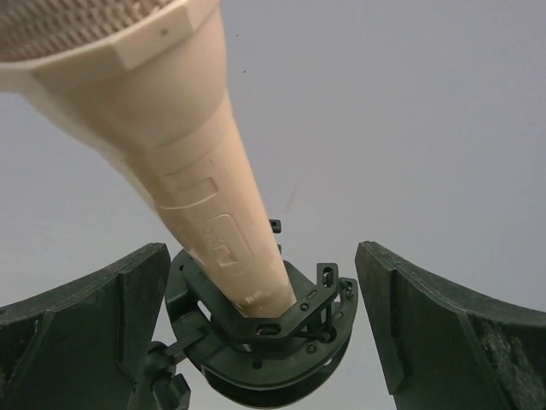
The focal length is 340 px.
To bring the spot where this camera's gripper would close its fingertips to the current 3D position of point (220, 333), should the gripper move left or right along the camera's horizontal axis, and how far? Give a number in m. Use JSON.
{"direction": "left", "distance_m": 0.020}

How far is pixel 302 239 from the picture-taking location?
0.904ft

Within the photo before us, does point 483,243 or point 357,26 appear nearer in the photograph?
point 357,26

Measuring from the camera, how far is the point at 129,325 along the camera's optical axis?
108 mm

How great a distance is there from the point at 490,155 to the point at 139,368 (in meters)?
0.26

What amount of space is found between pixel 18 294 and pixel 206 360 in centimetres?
26.9

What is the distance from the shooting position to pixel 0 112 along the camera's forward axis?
0.822ft

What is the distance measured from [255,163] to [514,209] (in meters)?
0.20

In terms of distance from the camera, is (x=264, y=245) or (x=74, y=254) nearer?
(x=264, y=245)

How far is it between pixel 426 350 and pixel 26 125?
11.85 inches

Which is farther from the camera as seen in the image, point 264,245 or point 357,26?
point 357,26

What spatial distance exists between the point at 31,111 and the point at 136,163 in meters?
0.24

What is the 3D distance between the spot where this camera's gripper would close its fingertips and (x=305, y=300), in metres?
0.03

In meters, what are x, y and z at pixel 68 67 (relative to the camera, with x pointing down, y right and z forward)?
(-0.021, -0.032, 0.051)

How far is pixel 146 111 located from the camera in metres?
0.06

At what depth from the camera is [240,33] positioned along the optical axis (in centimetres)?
22.2

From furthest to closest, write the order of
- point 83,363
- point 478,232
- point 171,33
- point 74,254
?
point 74,254, point 478,232, point 83,363, point 171,33

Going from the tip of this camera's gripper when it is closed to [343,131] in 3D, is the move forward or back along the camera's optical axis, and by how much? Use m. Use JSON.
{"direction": "forward", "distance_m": 0.092}

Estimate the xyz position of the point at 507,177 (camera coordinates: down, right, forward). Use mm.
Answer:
(-22, 171, 245)

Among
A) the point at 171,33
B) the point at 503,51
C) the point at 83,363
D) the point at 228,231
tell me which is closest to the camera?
the point at 171,33

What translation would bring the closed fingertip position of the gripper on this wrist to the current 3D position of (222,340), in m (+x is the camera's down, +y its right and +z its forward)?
(0.044, -0.019, 0.010)

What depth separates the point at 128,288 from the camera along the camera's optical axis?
0.11 m

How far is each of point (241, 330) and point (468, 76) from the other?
0.21 m

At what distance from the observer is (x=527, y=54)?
0.21 meters

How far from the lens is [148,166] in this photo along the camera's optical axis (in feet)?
0.26

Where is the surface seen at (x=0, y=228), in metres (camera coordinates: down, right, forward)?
(0.019, -0.241, 0.290)

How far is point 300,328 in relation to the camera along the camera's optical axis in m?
0.15
